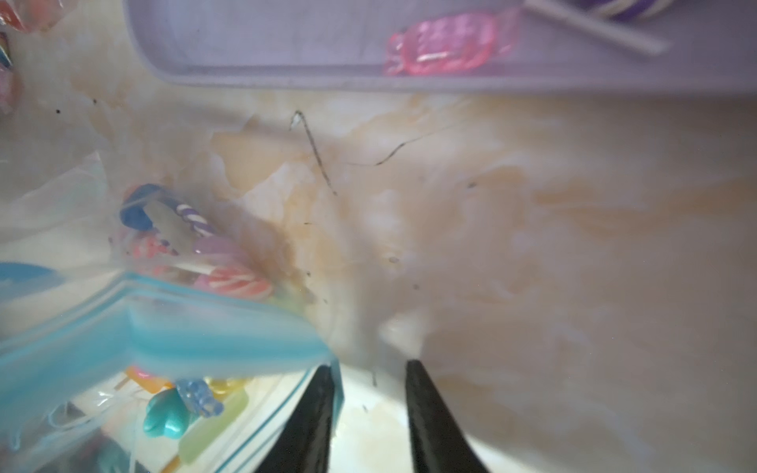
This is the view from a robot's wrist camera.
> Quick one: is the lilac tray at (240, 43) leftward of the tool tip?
yes
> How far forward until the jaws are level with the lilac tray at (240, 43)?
2.7 inches
